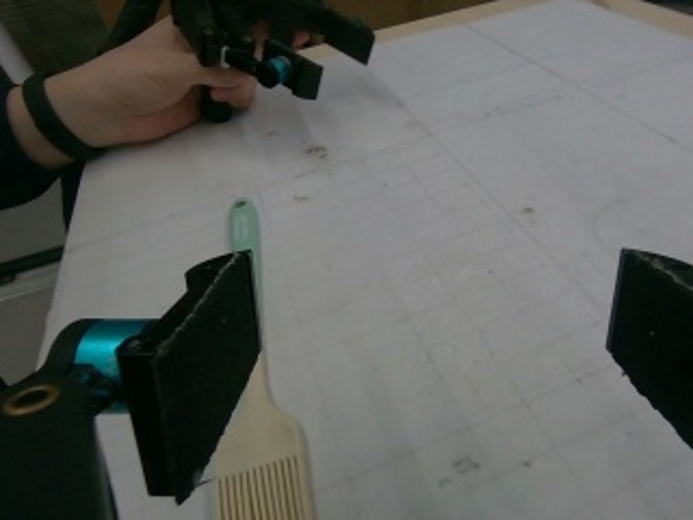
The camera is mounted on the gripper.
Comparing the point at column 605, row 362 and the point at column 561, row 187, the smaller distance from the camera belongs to the point at column 605, row 362.
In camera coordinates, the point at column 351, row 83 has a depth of 419 mm.
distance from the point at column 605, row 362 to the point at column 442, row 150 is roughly 181 mm
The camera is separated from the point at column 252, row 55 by 292 mm.
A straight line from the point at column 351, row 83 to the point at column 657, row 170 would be 259 mm long.
